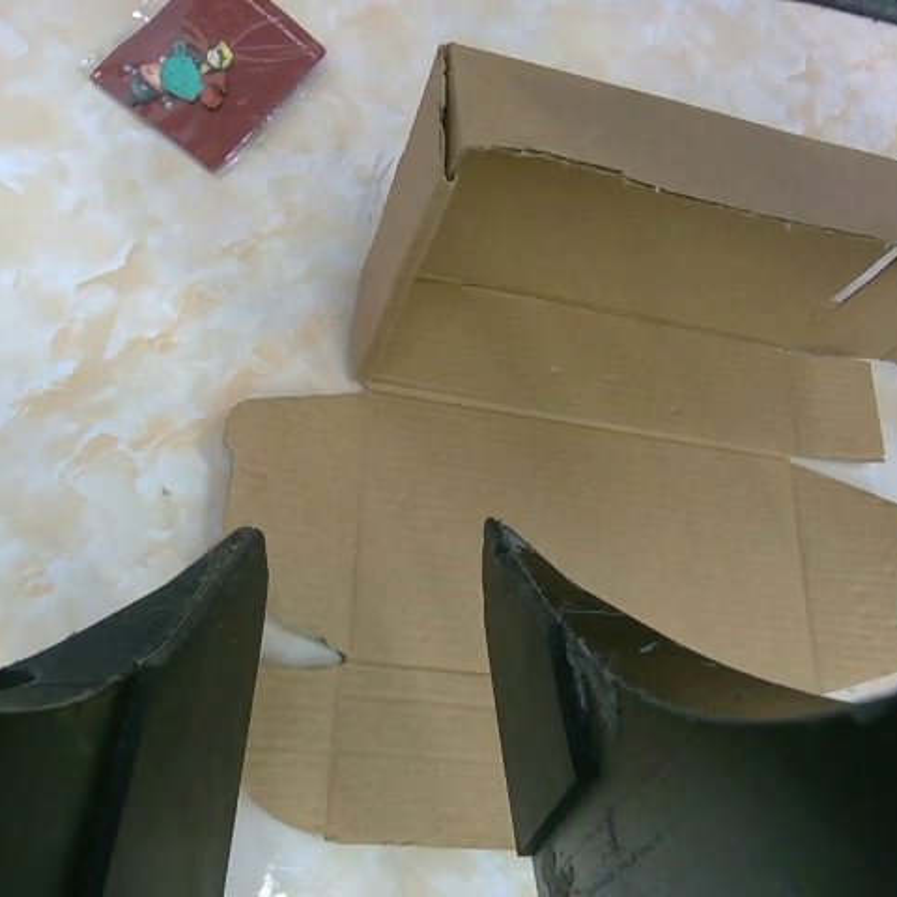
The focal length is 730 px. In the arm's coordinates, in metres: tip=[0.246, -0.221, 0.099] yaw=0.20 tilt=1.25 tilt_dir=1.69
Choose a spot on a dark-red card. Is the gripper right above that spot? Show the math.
Dark-red card: at (210, 70)
Where the gripper would land: (311, 608)
Error right in the image ≈ -0.047 m
Error up in the image ≈ 0.193 m
Image right, in the arm's axes = (cos(yaw), sin(yaw)) = (cos(0.20), sin(0.20)) = (0.980, 0.199)
Image up, in the arm's axes = (-sin(yaw), cos(yaw)) = (-0.199, 0.980)
Move = error right × image right + error up × image up = -0.047 × (0.980, 0.199) + 0.193 × (-0.199, 0.980) = (-0.084, 0.180) m
Target = tip + move = (0.246, -0.221) + (-0.084, 0.180) = (0.162, -0.041) m
Length of the move = √((-0.084)² + 0.180²) = 0.199 m
Lined up (within 0.02 m)? 0.199 ≥ 0.02, so no
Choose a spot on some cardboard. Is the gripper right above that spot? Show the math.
Cardboard: at (604, 337)
Where the gripper would land: (311, 608)
Error right in the image ≈ 0.111 m
Error up in the image ≈ 0.107 m
Image right, in the arm's axes = (cos(yaw), sin(yaw)) = (cos(0.20), sin(0.20)) = (0.980, 0.199)
Image up, in the arm's axes = (-sin(yaw), cos(yaw)) = (-0.199, 0.980)
Move = error right × image right + error up × image up = 0.111 × (0.980, 0.199) + 0.107 × (-0.199, 0.980) = (0.087, 0.127) m
Target = tip + move = (0.246, -0.221) + (0.087, 0.127) = (0.333, -0.094) m
Length of the move = √(0.087² + 0.127²) = 0.154 m
Lined up (within 0.02 m)? 0.154 ≥ 0.02, so no
